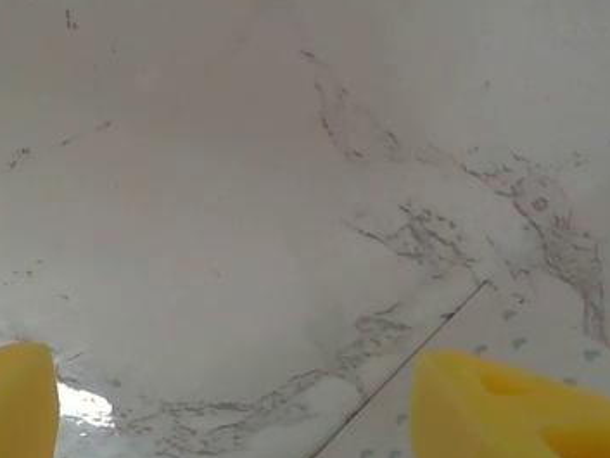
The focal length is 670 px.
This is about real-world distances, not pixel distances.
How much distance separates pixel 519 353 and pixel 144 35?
0.378ft

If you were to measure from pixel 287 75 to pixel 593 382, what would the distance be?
0.09 metres

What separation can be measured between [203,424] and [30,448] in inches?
3.17

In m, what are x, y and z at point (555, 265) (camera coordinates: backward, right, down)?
(-0.204, 0.071, 0.010)

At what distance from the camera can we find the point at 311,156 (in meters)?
0.15

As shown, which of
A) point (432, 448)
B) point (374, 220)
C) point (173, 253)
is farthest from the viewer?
point (374, 220)

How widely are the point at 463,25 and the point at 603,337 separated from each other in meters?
0.12

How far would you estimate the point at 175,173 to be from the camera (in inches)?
5.47

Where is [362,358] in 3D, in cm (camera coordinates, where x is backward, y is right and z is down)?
(-18.0, 1.4, 3.3)

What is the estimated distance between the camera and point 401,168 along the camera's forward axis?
0.548 feet

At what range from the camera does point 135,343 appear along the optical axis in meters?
0.15

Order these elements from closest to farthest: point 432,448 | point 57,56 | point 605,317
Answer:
point 432,448 → point 57,56 → point 605,317

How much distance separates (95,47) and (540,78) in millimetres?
115

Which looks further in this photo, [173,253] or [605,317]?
[605,317]

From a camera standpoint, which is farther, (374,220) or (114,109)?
(374,220)

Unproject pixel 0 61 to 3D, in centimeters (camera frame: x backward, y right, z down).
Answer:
(-11.6, -5.6, -3.1)

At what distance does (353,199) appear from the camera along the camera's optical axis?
0.535 ft

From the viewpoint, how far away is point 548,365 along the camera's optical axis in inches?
6.49

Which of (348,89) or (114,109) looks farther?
(348,89)

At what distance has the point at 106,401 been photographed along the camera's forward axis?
0.15 m

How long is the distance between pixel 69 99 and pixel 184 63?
0.02 metres

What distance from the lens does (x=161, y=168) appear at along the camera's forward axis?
5.41 inches

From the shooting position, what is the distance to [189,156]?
139mm
